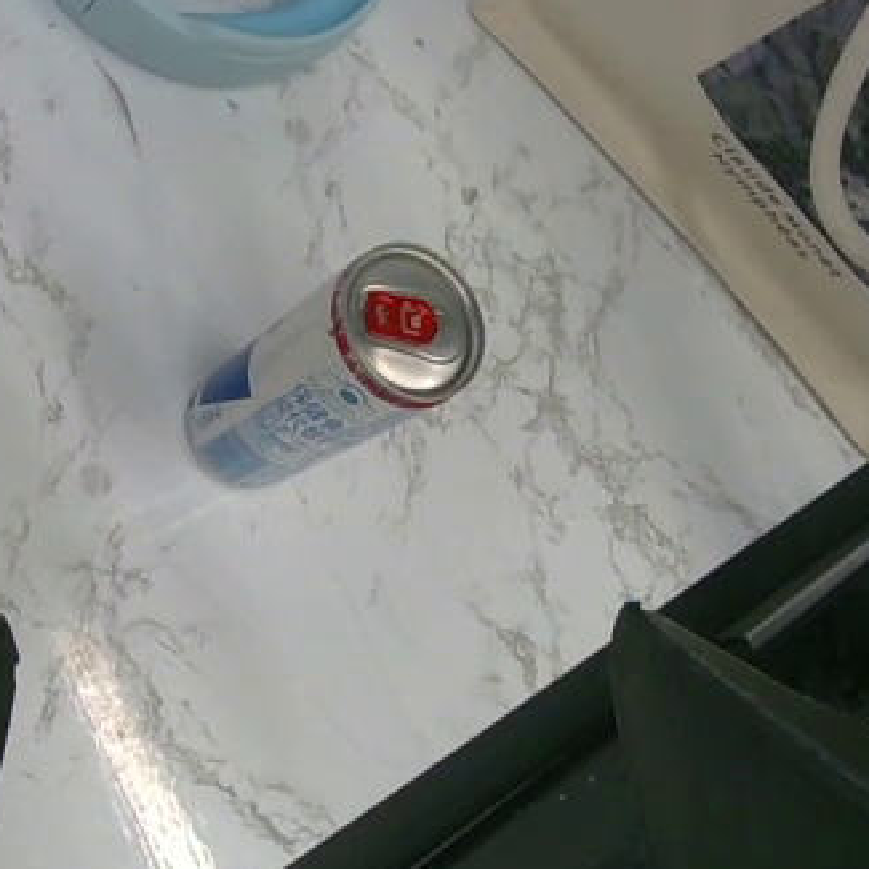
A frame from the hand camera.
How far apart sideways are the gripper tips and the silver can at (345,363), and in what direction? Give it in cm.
Right by 1.0 centimetres
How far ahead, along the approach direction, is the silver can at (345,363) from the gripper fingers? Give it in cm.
15.1 centimetres
